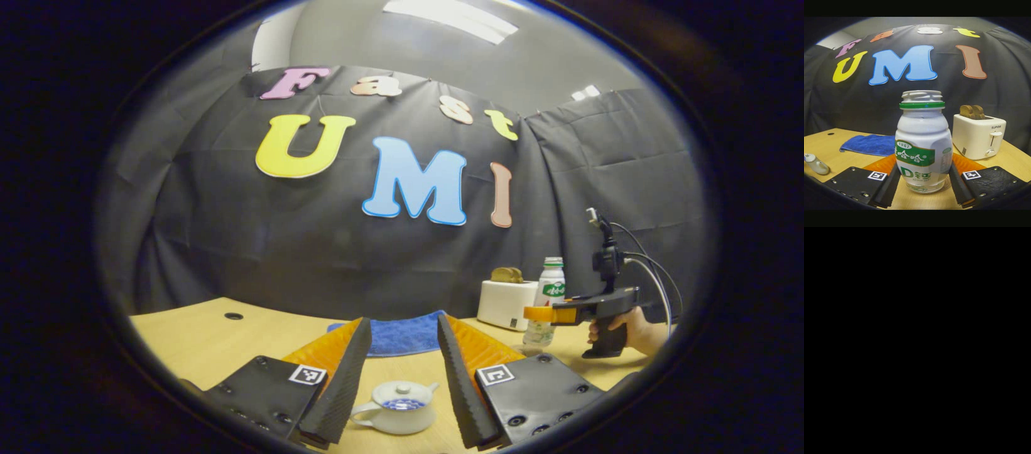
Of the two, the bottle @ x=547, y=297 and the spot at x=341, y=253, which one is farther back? The spot at x=341, y=253
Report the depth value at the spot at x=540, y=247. 76.5 centimeters
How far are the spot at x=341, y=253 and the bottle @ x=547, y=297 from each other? 53.7 centimeters
